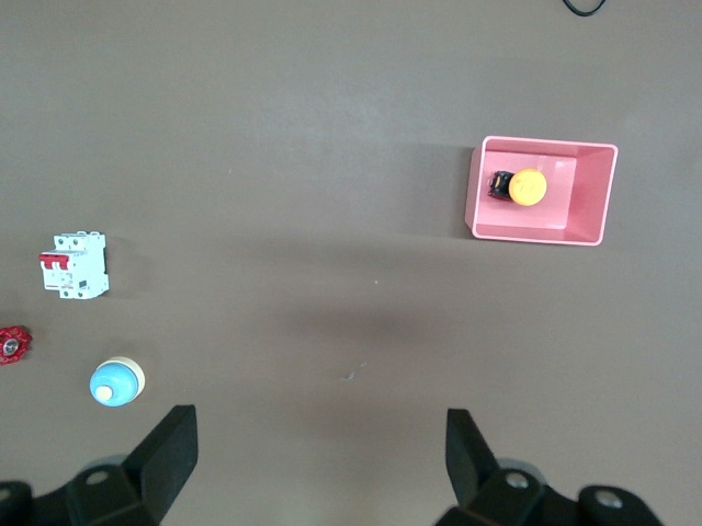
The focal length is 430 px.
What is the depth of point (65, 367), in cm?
57.5
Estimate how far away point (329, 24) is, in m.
0.49
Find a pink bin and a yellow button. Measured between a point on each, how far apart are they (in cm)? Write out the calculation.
Pink bin: pixel (568, 216), depth ≈ 52.5 cm
Yellow button: pixel (528, 183), depth ≈ 44.0 cm
Offset in the image plane ≈ 8.9 cm
Depth offset = 52.5 - 44.0 = 8.5 cm
Distance = √(offset in the image plane² + depth offset²) = √(8.9² + 8.5²) = 12.3 cm
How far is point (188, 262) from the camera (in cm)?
54.5
